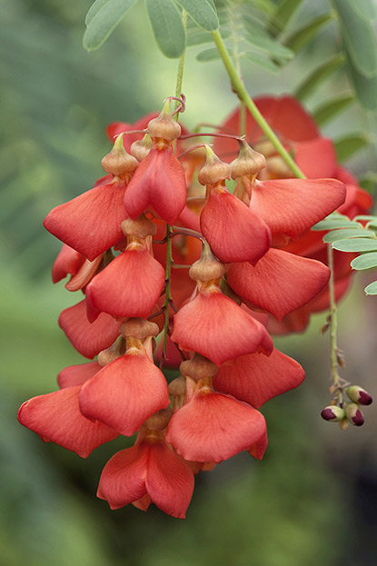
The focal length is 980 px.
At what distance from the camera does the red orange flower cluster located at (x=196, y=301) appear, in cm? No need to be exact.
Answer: 18 centimeters.
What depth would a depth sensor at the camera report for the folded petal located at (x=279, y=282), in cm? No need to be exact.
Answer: 18 centimeters.
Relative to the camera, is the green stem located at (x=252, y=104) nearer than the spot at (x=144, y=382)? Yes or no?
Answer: No.
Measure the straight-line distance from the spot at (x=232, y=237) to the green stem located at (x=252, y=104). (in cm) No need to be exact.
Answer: 5 centimeters.
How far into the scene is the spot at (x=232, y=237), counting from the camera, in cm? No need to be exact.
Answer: 18 centimeters.
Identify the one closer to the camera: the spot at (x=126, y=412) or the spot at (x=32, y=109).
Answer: The spot at (x=126, y=412).
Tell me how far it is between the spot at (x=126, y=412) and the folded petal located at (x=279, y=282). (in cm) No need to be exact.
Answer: 4 centimeters.
